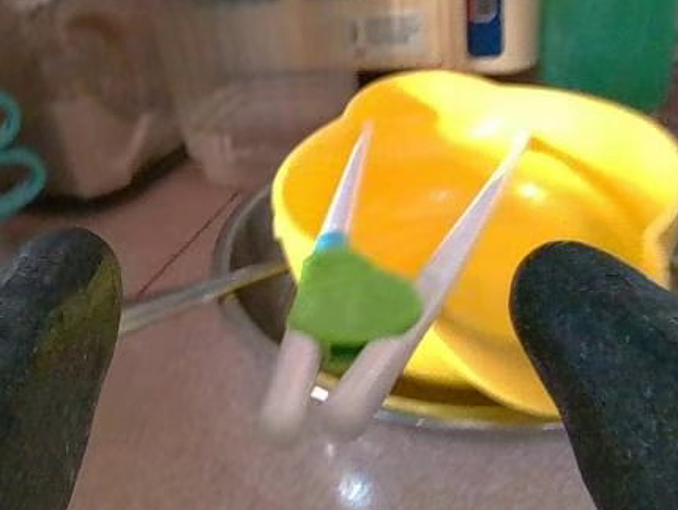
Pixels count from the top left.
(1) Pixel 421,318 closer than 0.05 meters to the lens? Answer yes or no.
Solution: no
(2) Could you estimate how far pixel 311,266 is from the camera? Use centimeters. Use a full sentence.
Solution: Measured from the camera, pixel 311,266 is 13 centimeters away.
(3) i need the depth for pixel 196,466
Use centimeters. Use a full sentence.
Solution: Looking through the camera, pixel 196,466 is about 18 centimeters away.
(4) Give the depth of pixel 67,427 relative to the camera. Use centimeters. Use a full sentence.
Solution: Relative to the camera, pixel 67,427 sits at a depth of 7 centimeters.
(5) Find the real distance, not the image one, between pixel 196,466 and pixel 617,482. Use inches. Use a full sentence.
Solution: A string stretched from pixel 196,466 to pixel 617,482 would measure 5 inches.
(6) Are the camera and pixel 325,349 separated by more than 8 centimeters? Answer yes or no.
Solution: yes
